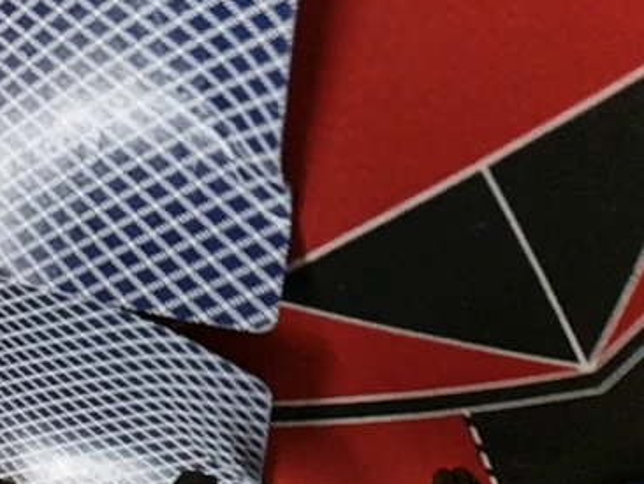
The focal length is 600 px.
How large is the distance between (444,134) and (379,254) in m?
0.020

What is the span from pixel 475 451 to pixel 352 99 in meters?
0.069

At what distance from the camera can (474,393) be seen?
0.322 feet

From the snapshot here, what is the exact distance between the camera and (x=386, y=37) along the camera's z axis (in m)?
0.073

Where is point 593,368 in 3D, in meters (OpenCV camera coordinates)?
(0.046, 0.022, 0.093)

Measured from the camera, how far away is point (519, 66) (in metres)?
0.072

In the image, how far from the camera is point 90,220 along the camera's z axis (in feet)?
0.276

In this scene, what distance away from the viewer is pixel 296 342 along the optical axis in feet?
0.319

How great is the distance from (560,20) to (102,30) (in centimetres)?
6.0

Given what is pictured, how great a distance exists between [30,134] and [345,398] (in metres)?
0.067

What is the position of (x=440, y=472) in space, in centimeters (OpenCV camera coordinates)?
(2.0, 3.9, 9.4)

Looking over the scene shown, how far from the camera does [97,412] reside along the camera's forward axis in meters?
0.109

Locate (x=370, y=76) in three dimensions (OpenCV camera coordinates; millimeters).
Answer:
(6, -21, 75)

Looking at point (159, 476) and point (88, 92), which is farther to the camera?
point (159, 476)

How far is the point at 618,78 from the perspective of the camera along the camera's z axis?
0.071m

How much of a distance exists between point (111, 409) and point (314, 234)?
5.6 centimetres

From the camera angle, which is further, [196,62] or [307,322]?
[307,322]

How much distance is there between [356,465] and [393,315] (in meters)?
0.036

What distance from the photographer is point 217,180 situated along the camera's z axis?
80 mm

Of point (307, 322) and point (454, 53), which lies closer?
point (454, 53)

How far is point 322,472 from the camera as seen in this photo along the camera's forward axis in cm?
11.2
